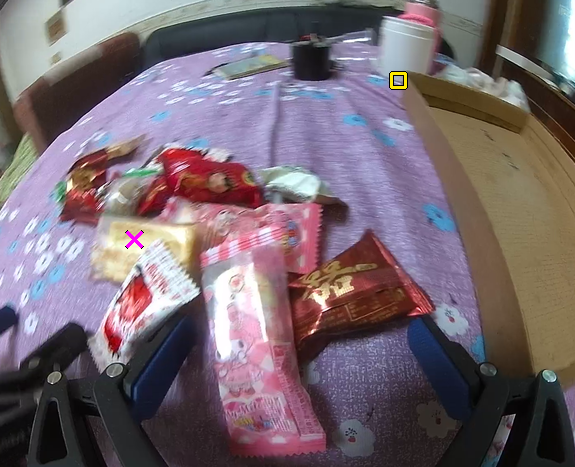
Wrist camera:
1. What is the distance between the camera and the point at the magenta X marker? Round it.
approx. 11 cm
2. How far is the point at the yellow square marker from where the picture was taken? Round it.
approx. 31 cm
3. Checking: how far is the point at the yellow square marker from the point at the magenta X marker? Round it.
approx. 40 cm
